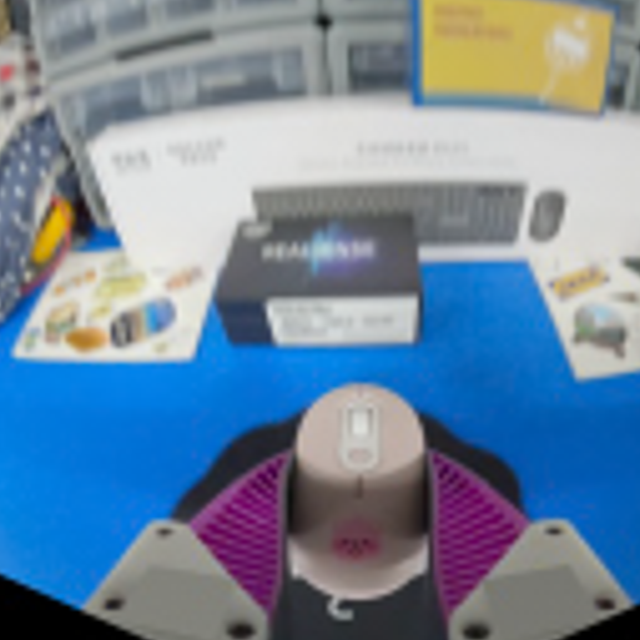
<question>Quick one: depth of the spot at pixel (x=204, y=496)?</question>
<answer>The camera is 260 millimetres from the spot at pixel (x=204, y=496).</answer>
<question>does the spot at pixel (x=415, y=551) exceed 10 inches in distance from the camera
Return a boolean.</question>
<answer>false</answer>
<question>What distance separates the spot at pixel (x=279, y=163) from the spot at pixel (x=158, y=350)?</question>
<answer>That's roughly 180 millimetres.</answer>
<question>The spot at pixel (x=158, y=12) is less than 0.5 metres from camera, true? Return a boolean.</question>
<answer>true</answer>
